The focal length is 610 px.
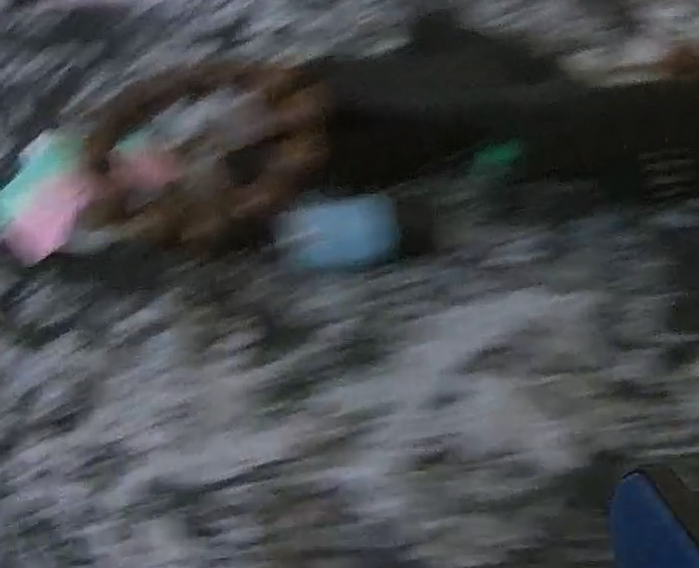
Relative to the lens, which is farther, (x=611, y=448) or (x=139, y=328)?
(x=139, y=328)

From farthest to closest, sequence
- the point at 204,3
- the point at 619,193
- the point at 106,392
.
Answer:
1. the point at 204,3
2. the point at 619,193
3. the point at 106,392

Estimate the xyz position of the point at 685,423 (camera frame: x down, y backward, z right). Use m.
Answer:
(0.044, -0.193, 0.104)

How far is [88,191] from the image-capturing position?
0.827ft

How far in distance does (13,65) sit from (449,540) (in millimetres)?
372

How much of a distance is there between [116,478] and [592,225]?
0.193 metres

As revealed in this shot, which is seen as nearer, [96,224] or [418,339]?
[418,339]

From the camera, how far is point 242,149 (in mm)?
265

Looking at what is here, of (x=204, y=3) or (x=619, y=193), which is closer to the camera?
(x=619, y=193)

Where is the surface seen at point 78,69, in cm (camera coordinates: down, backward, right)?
(-12.4, -36.6, -15.6)

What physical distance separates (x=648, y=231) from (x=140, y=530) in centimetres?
20.9

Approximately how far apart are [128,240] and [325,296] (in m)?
0.081

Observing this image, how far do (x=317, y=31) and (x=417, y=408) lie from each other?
24.9 cm

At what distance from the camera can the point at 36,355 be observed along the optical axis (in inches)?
8.69

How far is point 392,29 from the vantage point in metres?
0.368

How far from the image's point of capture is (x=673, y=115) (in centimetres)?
20.7

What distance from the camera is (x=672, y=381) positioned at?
204 millimetres

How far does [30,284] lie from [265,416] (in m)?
0.112

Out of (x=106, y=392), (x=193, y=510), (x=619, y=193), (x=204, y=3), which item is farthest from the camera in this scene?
(x=204, y=3)

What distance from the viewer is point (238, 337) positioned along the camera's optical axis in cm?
22.5

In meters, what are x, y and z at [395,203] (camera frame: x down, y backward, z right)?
(-0.028, -0.243, 0.016)

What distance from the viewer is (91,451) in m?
0.195

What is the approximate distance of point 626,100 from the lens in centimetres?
21.3
